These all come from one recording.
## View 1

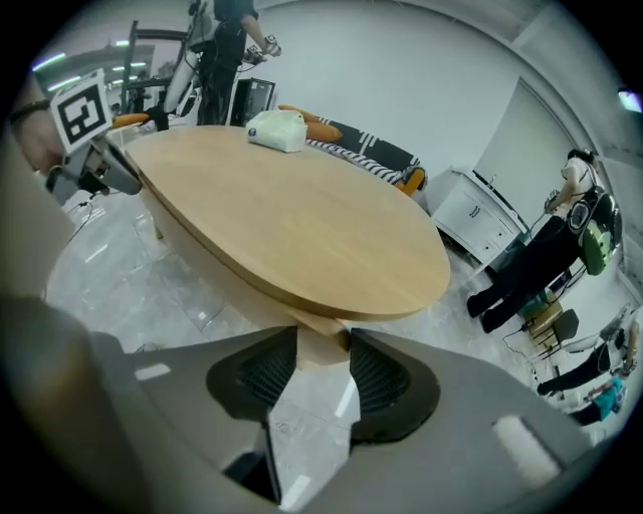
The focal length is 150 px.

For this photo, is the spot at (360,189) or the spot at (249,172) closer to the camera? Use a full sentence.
Checking the spot at (360,189) against the spot at (249,172), the one with less depth is the spot at (249,172).
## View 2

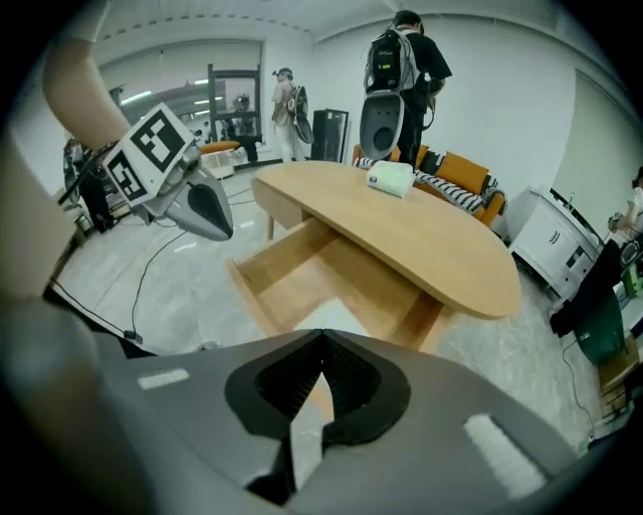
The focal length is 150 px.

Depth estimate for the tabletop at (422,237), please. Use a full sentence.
Looking through the camera, the tabletop at (422,237) is about 26.6 cm away.
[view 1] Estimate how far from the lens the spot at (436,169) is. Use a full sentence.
The spot at (436,169) has a depth from the camera of 148.0 cm.
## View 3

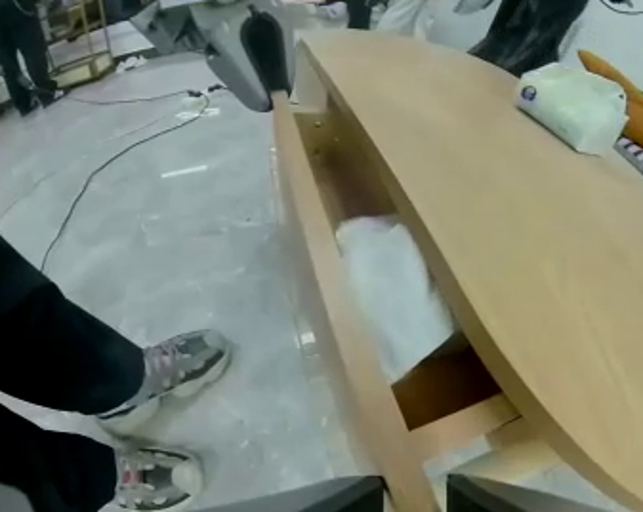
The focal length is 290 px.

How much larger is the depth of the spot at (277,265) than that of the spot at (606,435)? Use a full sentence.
The front-to-back separation from the spot at (606,435) back to the spot at (277,265) is 65.1 cm.
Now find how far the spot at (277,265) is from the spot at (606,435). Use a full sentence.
Measured point to point, the spot at (606,435) and the spot at (277,265) are 68.7 cm apart.
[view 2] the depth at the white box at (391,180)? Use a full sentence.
The distance between the lens and the white box at (391,180) is 41.4 cm.
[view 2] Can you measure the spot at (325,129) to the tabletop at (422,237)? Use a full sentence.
The distance from the spot at (325,129) to the tabletop at (422,237) is 277.4 cm.
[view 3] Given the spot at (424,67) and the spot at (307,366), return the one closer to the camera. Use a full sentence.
The spot at (424,67) and the spot at (307,366) differ in depth, and the closer of them is the spot at (424,67).
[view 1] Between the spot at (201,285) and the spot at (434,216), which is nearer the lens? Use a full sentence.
For the spot at (434,216) versus the spot at (201,285), closer to the camera is the spot at (201,285).
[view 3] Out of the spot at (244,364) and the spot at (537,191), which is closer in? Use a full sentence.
Looking at the spot at (244,364) and the spot at (537,191), the camera sits closer to the spot at (537,191).
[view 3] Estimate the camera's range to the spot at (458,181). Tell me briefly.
The scene depth at the spot at (458,181) is 17.8 cm.
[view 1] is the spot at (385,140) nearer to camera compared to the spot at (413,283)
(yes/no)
No
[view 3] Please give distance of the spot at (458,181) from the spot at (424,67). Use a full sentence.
The real-world distance between the spot at (458,181) and the spot at (424,67) is approximately 36.9 cm.
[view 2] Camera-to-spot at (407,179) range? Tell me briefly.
The spot at (407,179) is at a depth of 39.2 cm.
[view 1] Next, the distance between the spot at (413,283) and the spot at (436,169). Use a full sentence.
Measured in 3D, the distance from the spot at (413,283) to the spot at (436,169) is 218.5 cm.
